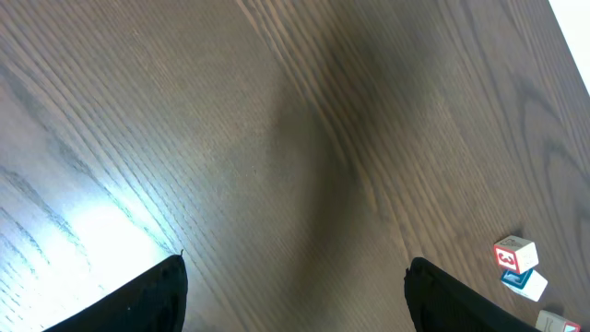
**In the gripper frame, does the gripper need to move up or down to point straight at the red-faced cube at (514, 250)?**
down

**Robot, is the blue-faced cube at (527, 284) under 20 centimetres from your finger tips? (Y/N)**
N

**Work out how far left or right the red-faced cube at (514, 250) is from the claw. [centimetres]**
right by 25.8 centimetres

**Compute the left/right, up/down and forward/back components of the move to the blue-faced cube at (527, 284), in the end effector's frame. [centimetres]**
right by 27.6 centimetres, then down by 21.0 centimetres, then forward by 18.6 centimetres

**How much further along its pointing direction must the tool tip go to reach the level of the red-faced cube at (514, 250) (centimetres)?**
20.2 centimetres

